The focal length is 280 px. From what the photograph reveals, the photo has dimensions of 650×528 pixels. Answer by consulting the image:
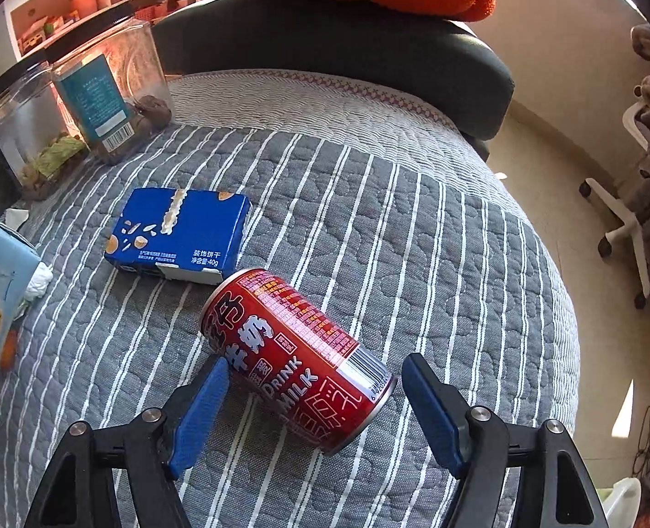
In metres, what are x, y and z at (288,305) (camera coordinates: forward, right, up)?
(0.117, -0.015, -0.018)

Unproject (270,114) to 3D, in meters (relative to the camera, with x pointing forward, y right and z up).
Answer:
(0.247, -0.052, 0.148)

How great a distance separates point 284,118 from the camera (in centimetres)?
24.4

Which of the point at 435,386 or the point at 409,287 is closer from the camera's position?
the point at 435,386

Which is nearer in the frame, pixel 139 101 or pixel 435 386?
pixel 435 386

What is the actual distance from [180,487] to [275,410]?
8.7cm

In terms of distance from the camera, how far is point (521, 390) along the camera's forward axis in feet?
0.483

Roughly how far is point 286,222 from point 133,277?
11.7cm

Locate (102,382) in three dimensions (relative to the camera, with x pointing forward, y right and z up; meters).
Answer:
(0.127, -0.142, -0.073)

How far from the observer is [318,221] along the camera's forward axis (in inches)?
7.67

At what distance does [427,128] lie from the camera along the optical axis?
27.1 centimetres

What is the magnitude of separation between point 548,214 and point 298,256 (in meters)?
0.892

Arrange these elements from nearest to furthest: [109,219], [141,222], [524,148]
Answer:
1. [141,222]
2. [109,219]
3. [524,148]

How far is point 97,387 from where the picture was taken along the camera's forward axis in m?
0.125

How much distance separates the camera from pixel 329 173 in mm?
211

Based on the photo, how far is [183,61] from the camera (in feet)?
1.055

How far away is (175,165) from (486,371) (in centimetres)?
28.6

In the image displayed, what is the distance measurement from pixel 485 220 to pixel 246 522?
0.899ft

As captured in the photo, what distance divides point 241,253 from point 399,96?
10.59 inches

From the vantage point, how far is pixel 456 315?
0.172m

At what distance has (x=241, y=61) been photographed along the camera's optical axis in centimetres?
31.1

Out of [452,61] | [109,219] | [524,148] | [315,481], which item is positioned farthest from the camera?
[524,148]

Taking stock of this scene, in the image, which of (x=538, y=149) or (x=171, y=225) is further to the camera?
(x=538, y=149)
